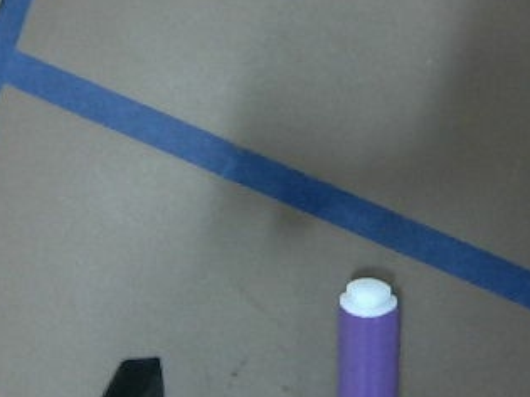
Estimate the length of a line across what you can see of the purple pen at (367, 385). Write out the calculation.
Real size ≈ 1.5 cm
Opposite edges: (339, 385), (396, 385)
Size in the image = 396 - 339 = 57 px
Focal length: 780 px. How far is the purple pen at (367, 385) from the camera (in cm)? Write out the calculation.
Distance = focal length * real size / size in the image = 780 * 1.5 / 57 = 20.5 cm
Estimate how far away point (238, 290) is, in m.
0.216
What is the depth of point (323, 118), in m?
0.208
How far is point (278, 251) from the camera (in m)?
0.214
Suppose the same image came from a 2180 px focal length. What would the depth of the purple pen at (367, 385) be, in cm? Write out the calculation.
Distance = focal length * real size / size in the image = 2180 * 1.5 / 57 = 57.4 cm
